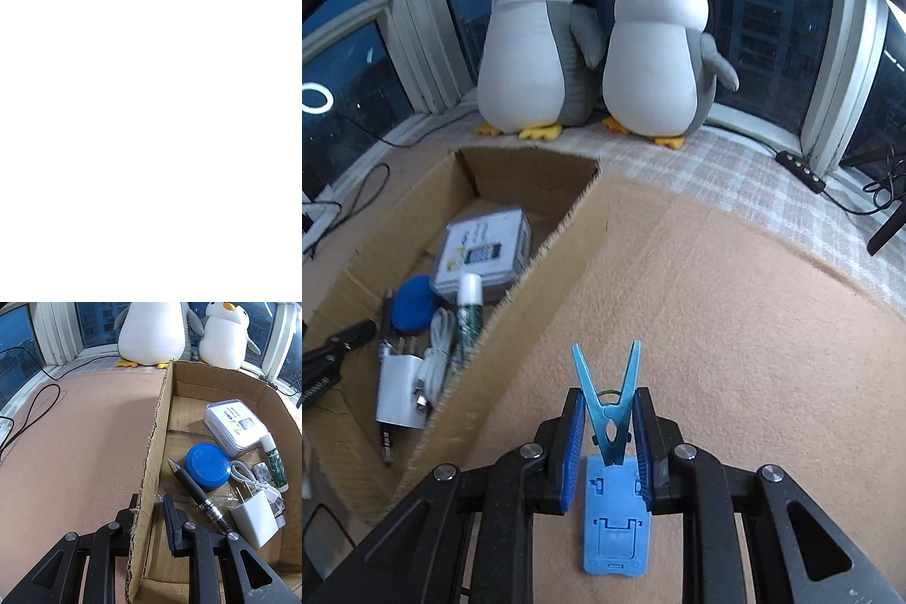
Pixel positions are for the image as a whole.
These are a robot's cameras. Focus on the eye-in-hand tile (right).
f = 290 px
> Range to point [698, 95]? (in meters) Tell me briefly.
The camera sees point [698, 95] at a depth of 0.228 m.
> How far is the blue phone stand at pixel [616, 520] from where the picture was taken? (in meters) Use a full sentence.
Along the camera's viewing axis, the blue phone stand at pixel [616, 520] is 0.124 m out.
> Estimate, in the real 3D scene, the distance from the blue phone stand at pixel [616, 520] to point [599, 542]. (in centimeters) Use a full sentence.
The vector from the blue phone stand at pixel [616, 520] to point [599, 542] has a length of 1.8 cm.
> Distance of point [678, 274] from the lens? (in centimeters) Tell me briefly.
Point [678, 274] sits 20.2 cm from the camera.
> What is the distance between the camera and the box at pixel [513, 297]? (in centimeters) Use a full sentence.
In camera coordinates, the box at pixel [513, 297] has a depth of 12.7 cm.
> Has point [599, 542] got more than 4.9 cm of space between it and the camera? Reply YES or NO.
YES.
